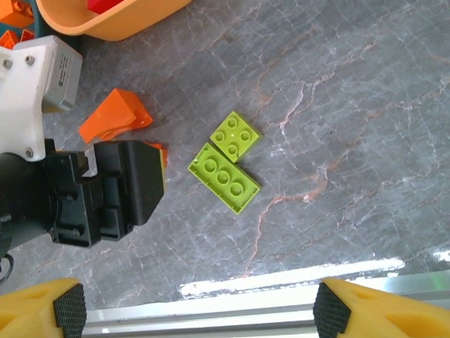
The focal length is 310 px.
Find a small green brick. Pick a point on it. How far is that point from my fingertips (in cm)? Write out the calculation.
Where the fingertips would meet: pixel (199, 292), depth ≈ 9.3 cm
Small green brick: pixel (223, 177), depth ≈ 28.3 cm
Ahead = object depth - fingertip depth = 28.3 - 9.3 = 19.0 cm
Right of the fingertips ≈ 2.3 cm
Down from the fingertips ≈ -3.2 cm
Straight-line distance = √(ahead² + right² + down²) = √(19.0² + 2.3² + (-3.2)²) = 19.4 cm
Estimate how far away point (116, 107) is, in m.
0.298
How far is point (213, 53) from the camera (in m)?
0.286
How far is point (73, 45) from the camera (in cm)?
33.5
